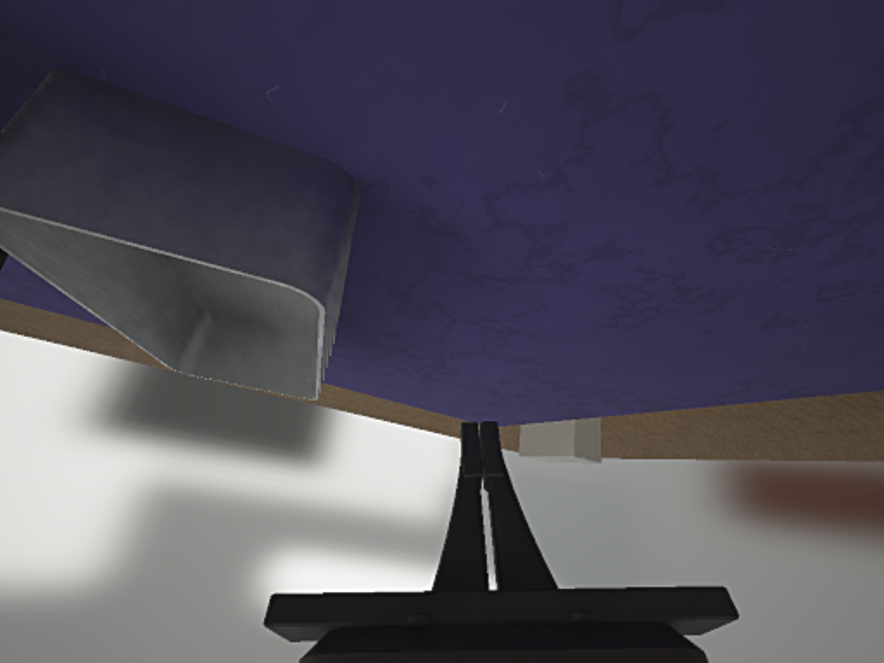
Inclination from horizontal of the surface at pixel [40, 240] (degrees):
90
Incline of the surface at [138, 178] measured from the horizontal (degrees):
90
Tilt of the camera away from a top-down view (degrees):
67
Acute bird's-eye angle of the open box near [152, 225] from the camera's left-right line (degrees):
72
